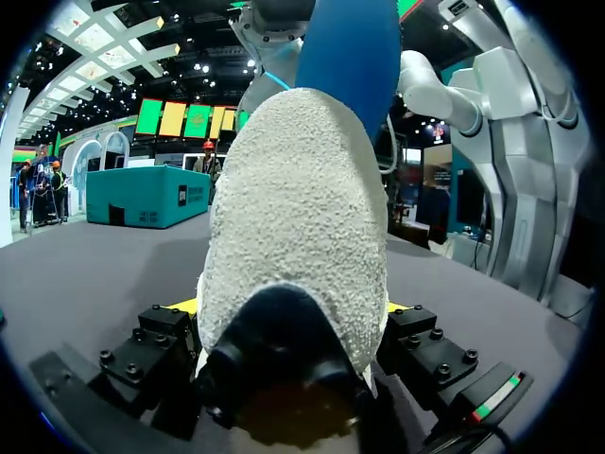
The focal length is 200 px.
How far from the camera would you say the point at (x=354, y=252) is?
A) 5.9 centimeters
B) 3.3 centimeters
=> A)
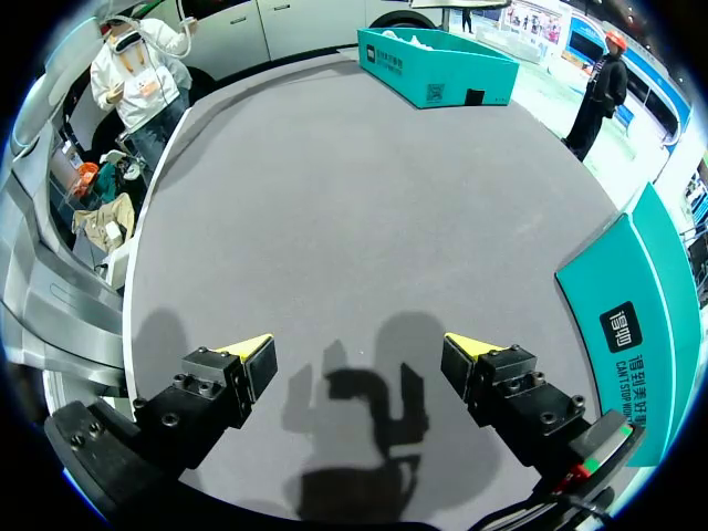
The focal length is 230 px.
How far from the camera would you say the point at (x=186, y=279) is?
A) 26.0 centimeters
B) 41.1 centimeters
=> A)
